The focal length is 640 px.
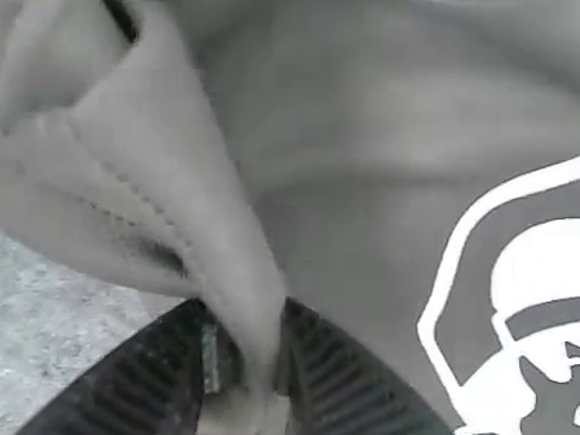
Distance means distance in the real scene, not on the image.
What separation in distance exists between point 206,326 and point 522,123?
87mm

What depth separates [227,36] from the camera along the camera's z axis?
14.3 cm

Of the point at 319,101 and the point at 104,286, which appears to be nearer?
the point at 319,101

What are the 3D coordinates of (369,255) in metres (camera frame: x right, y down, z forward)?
(0.020, 0.010, 0.163)

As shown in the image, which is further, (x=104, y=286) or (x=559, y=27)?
(x=104, y=286)

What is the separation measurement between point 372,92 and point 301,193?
1.17 inches

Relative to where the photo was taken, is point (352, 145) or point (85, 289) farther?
point (85, 289)

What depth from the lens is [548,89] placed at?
0.147 metres

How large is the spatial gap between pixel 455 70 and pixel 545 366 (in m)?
0.085

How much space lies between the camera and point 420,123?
15.0cm

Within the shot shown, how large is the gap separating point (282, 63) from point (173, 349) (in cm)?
7.0

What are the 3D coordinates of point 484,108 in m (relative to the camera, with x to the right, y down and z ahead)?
(0.045, -0.025, 0.148)

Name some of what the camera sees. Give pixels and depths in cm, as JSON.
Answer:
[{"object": "olive fabric", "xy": [416, 136], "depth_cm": 15.1}]

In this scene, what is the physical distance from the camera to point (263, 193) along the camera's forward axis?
157 millimetres

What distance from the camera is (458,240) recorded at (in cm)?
16.2

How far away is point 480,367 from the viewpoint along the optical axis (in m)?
0.175

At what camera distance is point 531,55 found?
0.143 meters

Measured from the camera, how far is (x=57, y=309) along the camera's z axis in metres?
0.177
